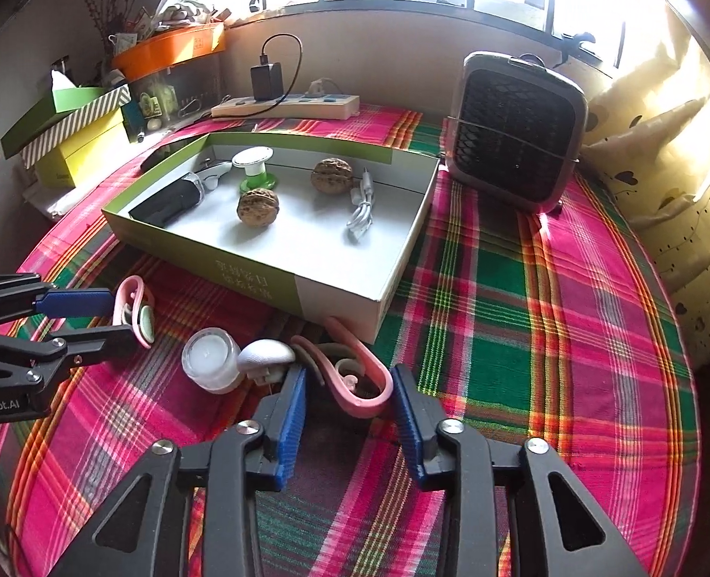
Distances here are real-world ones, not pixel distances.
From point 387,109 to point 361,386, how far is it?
47.0 cm

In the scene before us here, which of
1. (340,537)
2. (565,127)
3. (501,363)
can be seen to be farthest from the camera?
(565,127)

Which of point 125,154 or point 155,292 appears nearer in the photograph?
point 155,292

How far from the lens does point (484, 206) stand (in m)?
0.230

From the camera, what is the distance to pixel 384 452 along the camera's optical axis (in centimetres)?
10.7

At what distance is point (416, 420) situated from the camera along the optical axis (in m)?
0.080

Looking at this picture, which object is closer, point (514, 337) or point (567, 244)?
point (514, 337)

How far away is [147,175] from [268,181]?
0.122 metres

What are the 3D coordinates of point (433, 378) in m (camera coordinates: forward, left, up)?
(0.130, -0.037, -0.042)

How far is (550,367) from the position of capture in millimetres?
132

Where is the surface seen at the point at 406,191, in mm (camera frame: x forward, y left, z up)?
(228, -42, 80)

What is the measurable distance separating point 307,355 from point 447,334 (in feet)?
0.241

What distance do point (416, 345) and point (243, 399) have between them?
88 millimetres

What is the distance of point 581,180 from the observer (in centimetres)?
32.8

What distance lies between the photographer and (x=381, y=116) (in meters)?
0.398

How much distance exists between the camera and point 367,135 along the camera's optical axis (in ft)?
1.092

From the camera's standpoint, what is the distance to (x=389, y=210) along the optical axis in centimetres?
21.1

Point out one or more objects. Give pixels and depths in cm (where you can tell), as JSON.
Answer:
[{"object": "small white jar", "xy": [211, 360], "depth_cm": 11.3}, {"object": "curtain", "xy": [655, 170]}, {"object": "power strip", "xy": [286, 105], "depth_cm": 37.7}, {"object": "grey fan heater", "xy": [512, 128], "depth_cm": 18.3}]
